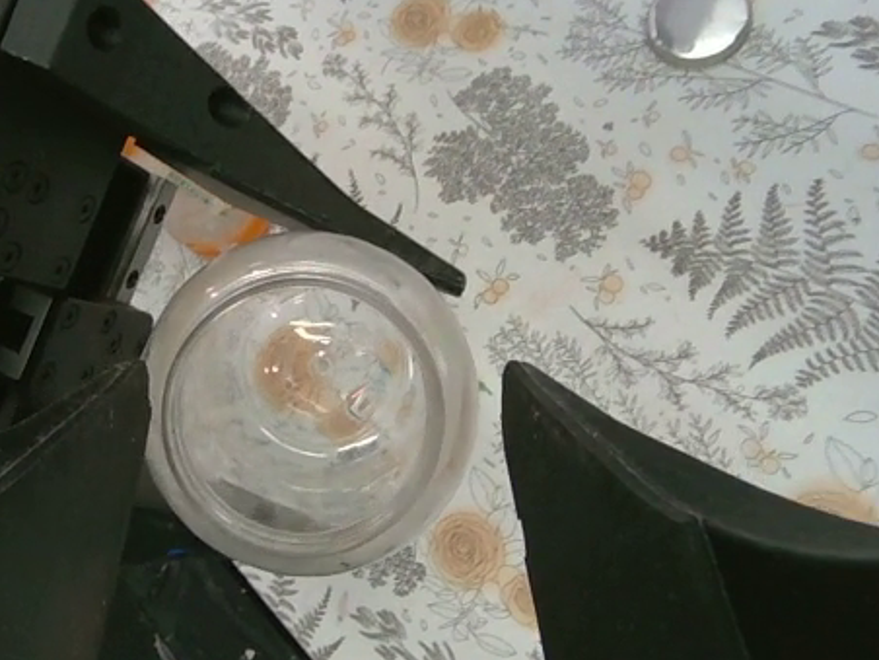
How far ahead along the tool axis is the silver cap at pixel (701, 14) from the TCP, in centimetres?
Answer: 30.1
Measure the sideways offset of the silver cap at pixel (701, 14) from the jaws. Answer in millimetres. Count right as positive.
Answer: 204
